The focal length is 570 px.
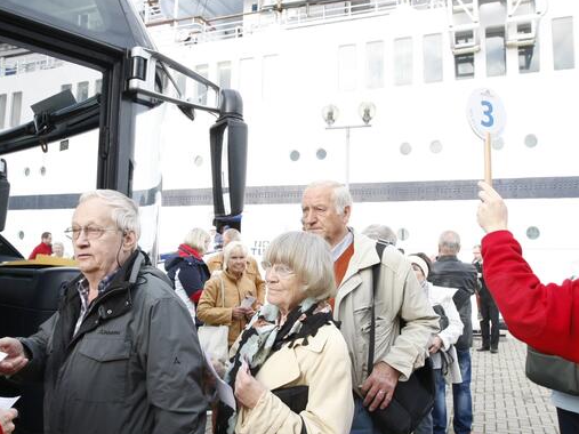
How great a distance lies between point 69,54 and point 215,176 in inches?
39.3

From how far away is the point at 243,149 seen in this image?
3.21 metres

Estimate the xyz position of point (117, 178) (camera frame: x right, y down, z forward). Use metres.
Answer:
(-0.88, -0.19, 2.91)

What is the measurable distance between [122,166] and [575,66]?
12.8 meters

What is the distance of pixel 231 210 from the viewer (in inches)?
128

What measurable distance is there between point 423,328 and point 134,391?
4.27ft

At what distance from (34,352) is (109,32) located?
1628 mm

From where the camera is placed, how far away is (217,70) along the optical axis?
52.5 ft

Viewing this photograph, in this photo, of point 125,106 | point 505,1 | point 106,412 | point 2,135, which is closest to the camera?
point 106,412

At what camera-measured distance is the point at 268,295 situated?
2.01 m

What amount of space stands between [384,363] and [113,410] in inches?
44.2

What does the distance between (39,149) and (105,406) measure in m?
2.40

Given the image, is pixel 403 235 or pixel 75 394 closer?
pixel 75 394

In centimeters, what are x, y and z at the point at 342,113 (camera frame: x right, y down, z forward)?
(130, -256, 1440)

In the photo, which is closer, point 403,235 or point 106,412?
point 106,412

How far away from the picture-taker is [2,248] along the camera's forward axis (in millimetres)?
3758

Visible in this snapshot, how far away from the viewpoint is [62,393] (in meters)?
1.82

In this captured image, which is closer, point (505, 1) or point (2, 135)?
point (2, 135)

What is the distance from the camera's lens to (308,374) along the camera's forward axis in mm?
1795

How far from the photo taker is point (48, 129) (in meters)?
3.58

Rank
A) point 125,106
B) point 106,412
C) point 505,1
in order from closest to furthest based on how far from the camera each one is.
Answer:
1. point 106,412
2. point 125,106
3. point 505,1

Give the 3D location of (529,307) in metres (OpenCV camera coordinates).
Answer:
(0.63, 0.24, 1.53)

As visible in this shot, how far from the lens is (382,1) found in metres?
16.1
